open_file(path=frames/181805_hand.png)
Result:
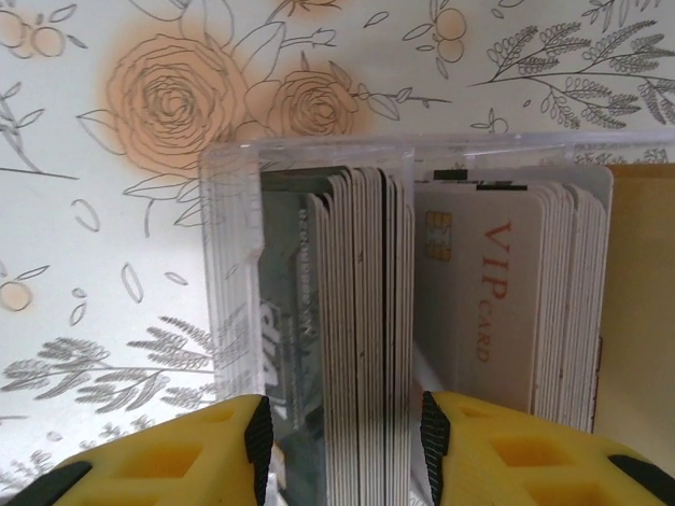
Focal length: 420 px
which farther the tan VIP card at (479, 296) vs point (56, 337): Point (56, 337)
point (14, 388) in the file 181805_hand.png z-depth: 13.5cm
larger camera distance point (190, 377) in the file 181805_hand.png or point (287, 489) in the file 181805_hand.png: Point (190, 377) in the file 181805_hand.png
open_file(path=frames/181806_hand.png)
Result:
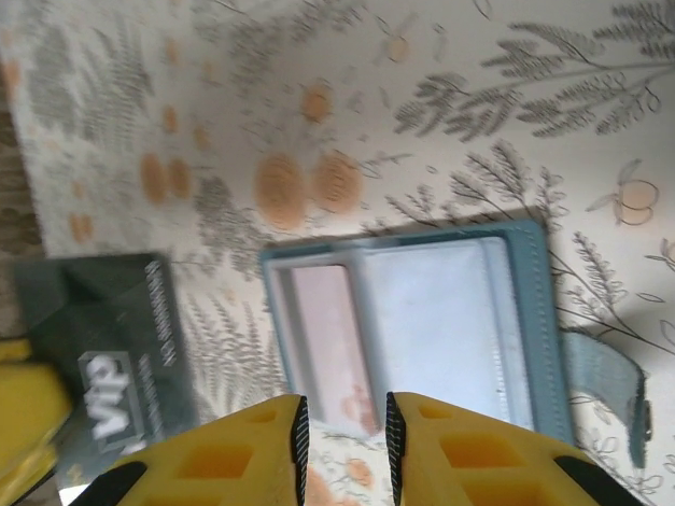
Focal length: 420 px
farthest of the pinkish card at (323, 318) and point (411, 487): The pinkish card at (323, 318)
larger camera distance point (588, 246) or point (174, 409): Point (588, 246)
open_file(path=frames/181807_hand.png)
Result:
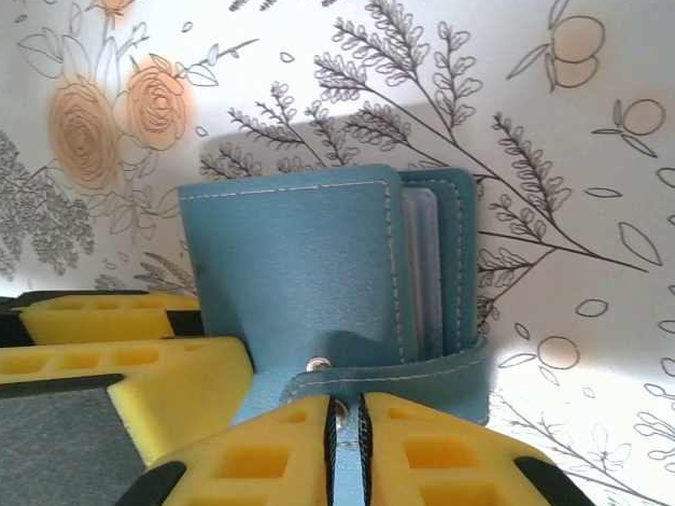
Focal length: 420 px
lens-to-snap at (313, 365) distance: 11.2cm
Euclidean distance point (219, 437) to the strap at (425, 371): 4.8cm
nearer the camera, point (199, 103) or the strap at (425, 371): The strap at (425, 371)
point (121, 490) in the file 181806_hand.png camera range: 5.8cm
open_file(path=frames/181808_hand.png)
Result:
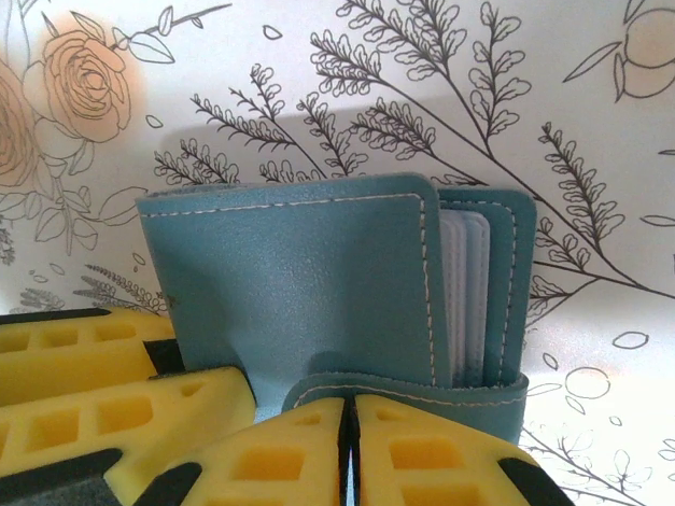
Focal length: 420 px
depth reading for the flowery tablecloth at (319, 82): 8.7cm
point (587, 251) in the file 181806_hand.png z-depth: 13.4cm
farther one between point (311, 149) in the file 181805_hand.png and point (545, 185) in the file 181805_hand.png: Point (311, 149) in the file 181805_hand.png
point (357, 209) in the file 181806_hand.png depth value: 19.4cm
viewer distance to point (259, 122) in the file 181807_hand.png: 12.1cm
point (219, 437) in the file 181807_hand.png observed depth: 7.1cm
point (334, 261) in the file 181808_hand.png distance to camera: 8.3cm
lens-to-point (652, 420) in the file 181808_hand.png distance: 9.2cm
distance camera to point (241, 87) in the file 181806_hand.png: 22.9cm
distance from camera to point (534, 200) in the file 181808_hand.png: 7.8cm
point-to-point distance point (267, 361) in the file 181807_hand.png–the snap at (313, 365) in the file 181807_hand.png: 1.6cm
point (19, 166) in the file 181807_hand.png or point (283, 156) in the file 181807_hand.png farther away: Point (19, 166) in the file 181807_hand.png
